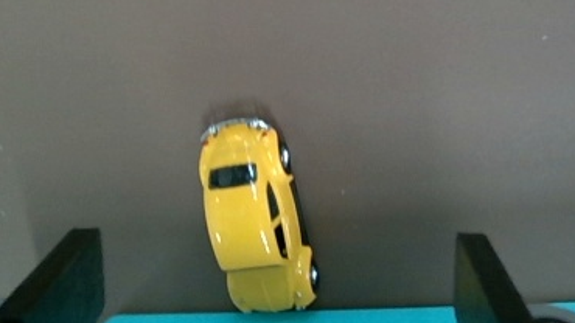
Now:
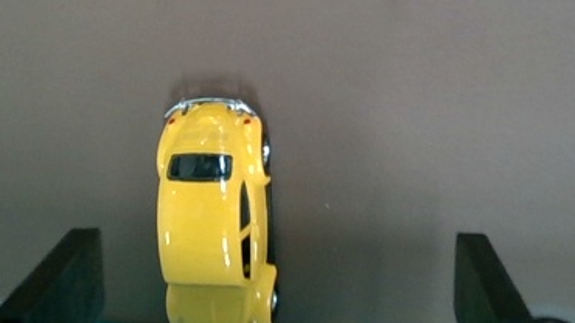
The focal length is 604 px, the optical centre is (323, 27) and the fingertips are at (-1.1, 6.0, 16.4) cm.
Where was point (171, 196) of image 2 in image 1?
[215, 202]
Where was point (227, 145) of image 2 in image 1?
[252, 155]
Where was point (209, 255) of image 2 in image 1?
[252, 245]
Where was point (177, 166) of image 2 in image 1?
[217, 178]
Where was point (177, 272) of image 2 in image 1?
[231, 261]
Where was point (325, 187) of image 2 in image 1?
[338, 176]
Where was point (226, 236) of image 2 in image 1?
[262, 228]
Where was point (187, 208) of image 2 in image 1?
[229, 210]
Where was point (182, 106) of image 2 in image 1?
[212, 130]
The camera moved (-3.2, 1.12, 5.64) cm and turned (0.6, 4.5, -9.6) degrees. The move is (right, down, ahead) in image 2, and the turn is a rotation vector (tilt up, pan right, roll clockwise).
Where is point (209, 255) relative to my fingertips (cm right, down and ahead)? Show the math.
Match in image 1: (252, 245)
Lens distortion: small
Corrected for the turn = (252, 245) rotated by (-0.6, -4.5, 9.6) degrees = (166, 236)
Shift in x = 166 − 209 = -43 px
Pixels from centre = 166 − 323 = -157 px
Depth = (focal length × move right − pixels from centre × move ahead) / shift = (604 × (-3.2) − (-157) × 5.64) / (-43) = (-1932.8 − (-885.48)) / (-43) = -1047.32 / (-43) = 24.4 cm
Right of the camera = (x − centre x) × depth / focal length = (209 − 323) × 24.4 / 604 = -4.6 cm
Down from the camera = (y − centre y) × depth / focal length = (255 − 27) × 24.4 / 604 = 9.2 cm
From the fingertips = (right, down, depth) − fingertips = (-4.6, 9.2, 24.4) − (-1.1, 6.0, 16.4) = (-3.5, 3.2, 8.0) cm
Between the fingers? no
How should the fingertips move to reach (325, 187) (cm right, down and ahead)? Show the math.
Match in image 1: (338, 176)
Lens distortion: small
Corrected for the turn = (338, 176) rotated by (-0.6, -4.5, 9.6) degrees = (265, 180)
Shift in x = 265 − 325 = -60 px
Pixels from centre = 265 − 323 = -58 px
Depth = (focal length × move right − pixels from centre × move ahead) / shift = (604 × (-3.2) − (-58) × 5.64) / (-60) = (-1932.8 − (-327.12)) / (-60) = -1605.68 / (-60) = 26.8 cm
Right of the camera = (x − centre x) × depth / focal length = (325 − 323) × 26.8 / 604 = 0.1 cm
Down from the camera = (y − centre y) × depth / focal length = (187 − 27) × 26.8 / 604 = 7.1 cm
From the fingertips = (right, down, depth) − fingertips = (0.1, 7.1, 26.8) − (-1.1, 6.0, 16.4) = (1.2, 1.1, 10.4) cm
Between the fingers? no
